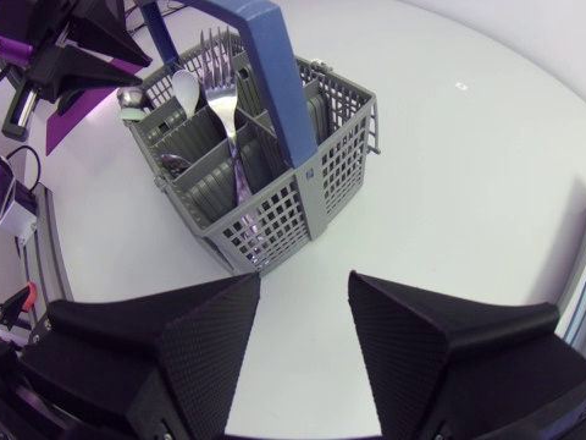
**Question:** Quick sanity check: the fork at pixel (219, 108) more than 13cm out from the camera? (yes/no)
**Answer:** Yes.

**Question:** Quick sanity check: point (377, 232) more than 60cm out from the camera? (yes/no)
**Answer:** No.

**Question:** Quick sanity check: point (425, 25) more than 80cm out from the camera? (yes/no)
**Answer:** No.

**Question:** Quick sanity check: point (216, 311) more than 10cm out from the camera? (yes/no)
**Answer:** No.

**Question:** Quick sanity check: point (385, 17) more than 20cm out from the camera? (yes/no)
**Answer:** Yes.

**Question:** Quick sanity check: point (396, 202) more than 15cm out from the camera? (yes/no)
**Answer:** Yes.

